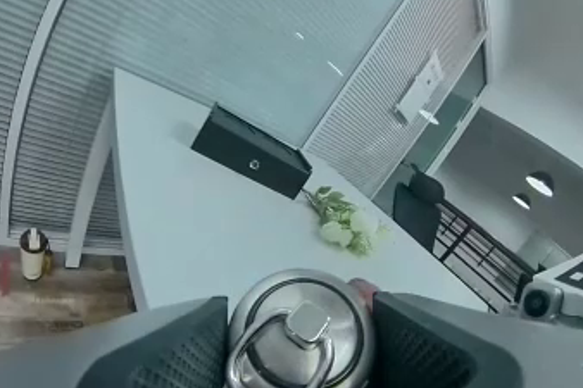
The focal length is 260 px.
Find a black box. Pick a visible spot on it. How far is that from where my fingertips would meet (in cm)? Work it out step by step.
Where the fingertips would meet: pixel (320, 291), depth ~ 11.0 cm
Black box: pixel (228, 138), depth ~ 48.5 cm
Forward = object depth - fingertip depth = 48.5 - 11.0 = 37.5 cm
Right of the fingertips ~ -15.0 cm
Down from the fingertips ~ -11.7 cm
Distance = sqrt(forward**2 + right**2 + down**2) = sqrt(37.5**2 + (-15.0)**2 + (-11.7)**2) = 42.0 cm
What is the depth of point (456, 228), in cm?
263.6
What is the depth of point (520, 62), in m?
2.346
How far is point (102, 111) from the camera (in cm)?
66.5
